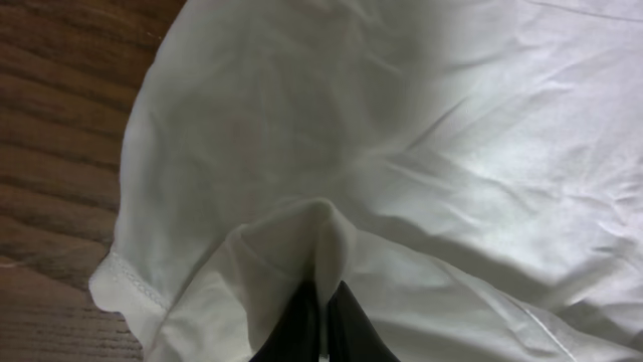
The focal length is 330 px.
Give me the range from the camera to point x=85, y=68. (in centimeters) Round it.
Maybe 10 centimeters.
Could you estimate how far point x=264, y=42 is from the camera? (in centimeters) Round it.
11 centimeters from the camera.
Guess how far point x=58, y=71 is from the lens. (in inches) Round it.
Somewhere near 4 inches.
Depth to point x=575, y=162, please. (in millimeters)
145 millimeters, roughly.
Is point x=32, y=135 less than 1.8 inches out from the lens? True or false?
false
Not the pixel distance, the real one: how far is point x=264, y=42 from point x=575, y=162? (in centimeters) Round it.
Somewhere around 14 centimeters.
